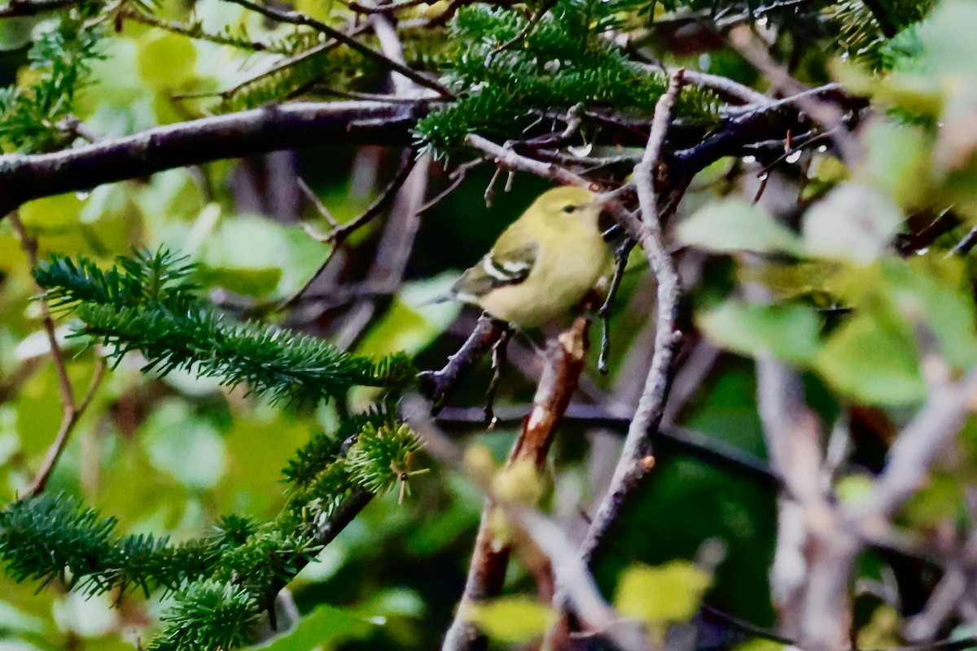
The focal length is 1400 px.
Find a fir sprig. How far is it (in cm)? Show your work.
Location: (202, 333)
Edge pixels: (35, 274), (405, 386)
Size in pixels = √((405 - 35)² + (386 - 274)²) = 387 px
True size ≈ 21.0 cm
Depth = focal length · true size / size in pixels = 1400 · 21.0 / 387 = 76.0 cm
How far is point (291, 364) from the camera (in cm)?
76.3
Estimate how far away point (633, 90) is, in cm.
79.6
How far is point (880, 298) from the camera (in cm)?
49.5
